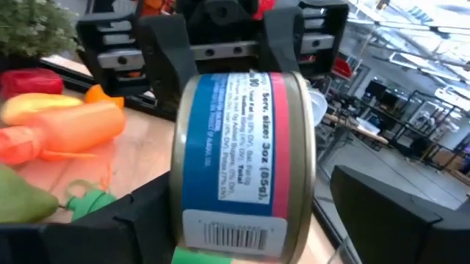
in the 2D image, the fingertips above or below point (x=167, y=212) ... above
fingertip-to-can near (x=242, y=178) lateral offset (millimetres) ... left by 9
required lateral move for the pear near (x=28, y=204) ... left
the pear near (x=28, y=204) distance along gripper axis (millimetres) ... 100
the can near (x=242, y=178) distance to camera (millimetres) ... 75
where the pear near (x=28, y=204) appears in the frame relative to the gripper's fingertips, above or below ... below
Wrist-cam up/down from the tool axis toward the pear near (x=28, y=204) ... down
